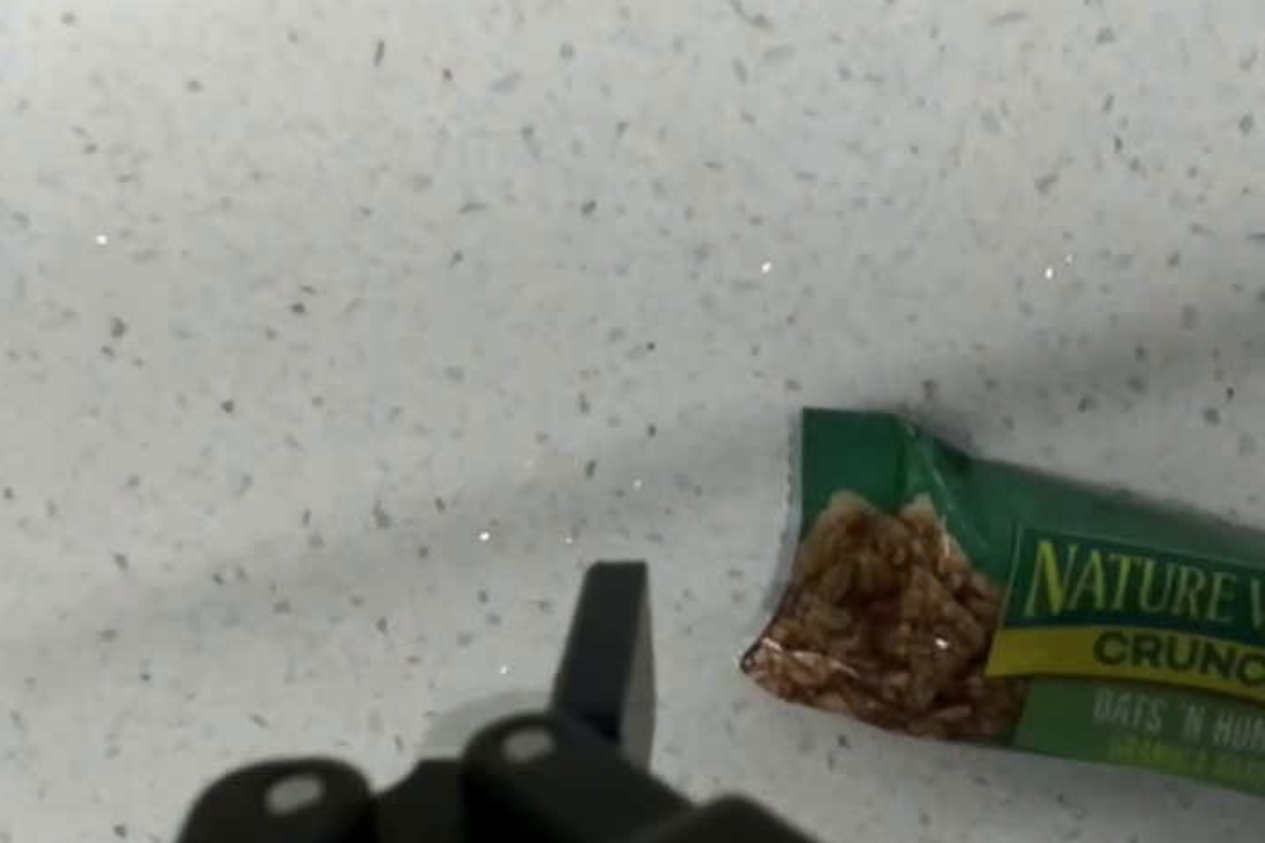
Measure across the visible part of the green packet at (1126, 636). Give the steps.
True span ≈ 4.1 cm
Endpoints: (1097, 760), (1159, 501)
Span in pixels = √((1159 - 1097)² + (760 - 501)²) = 266 px
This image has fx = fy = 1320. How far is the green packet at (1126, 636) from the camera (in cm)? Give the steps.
Depth = focal length · true span / span in pixels = 1320 · 4.1 / 266 = 20.3 cm
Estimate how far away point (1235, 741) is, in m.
0.200
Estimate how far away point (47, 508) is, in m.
0.229
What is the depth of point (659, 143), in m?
0.205
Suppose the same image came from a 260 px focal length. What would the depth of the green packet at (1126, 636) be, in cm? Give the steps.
Depth = focal length · true span / span in pixels = 260 · 4.1 / 266 = 4.0 cm
